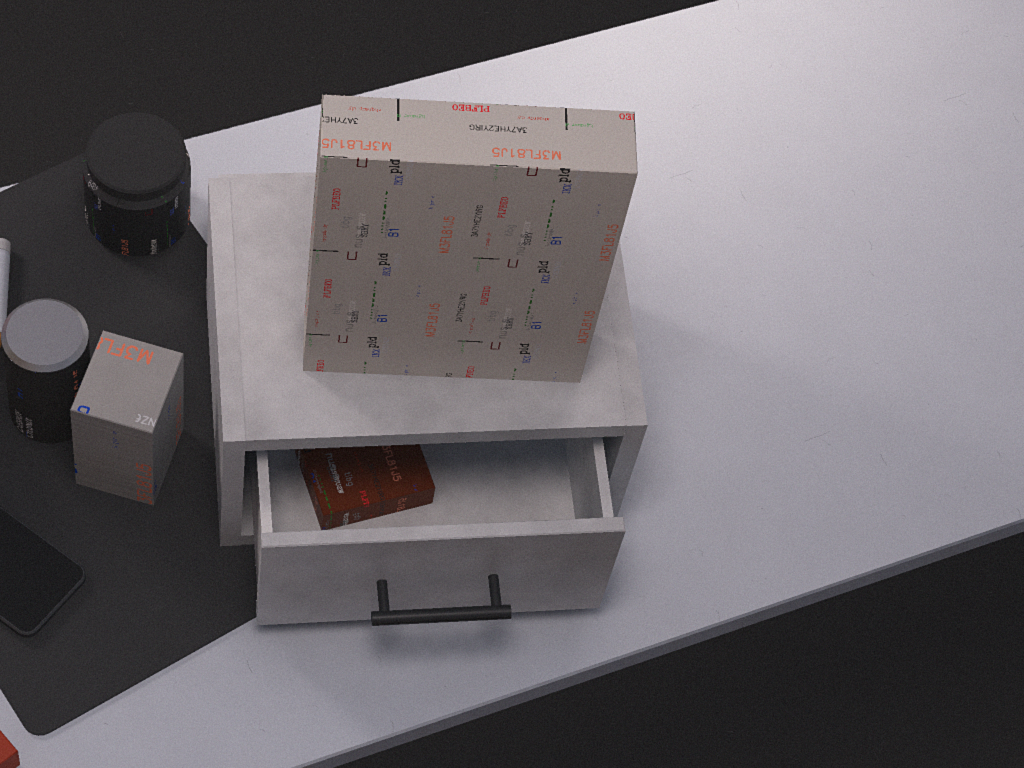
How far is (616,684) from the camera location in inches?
107.52

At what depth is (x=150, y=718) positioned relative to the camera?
1881mm

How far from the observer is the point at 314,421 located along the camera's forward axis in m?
1.826

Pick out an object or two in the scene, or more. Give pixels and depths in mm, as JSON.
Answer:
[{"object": "can", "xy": [44, 367], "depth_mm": 1881}]

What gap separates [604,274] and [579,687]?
3.507 feet

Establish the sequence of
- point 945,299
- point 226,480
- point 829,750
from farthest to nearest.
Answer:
1. point 829,750
2. point 945,299
3. point 226,480

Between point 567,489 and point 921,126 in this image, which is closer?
point 567,489

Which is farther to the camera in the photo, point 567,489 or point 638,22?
point 638,22

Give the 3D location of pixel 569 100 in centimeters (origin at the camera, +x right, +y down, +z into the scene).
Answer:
(5.1, -25.4, 221.8)

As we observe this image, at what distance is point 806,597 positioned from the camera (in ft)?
6.572

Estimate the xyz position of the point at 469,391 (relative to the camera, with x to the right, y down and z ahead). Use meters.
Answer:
(-0.032, 0.006, 1.854)

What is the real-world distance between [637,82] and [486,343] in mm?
504

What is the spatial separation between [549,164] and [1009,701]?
4.468 feet

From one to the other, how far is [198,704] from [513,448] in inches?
12.97

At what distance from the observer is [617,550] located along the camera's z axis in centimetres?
185.9

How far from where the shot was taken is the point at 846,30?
7.531 feet

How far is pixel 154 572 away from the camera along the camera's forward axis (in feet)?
6.361

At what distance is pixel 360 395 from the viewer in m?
1.842
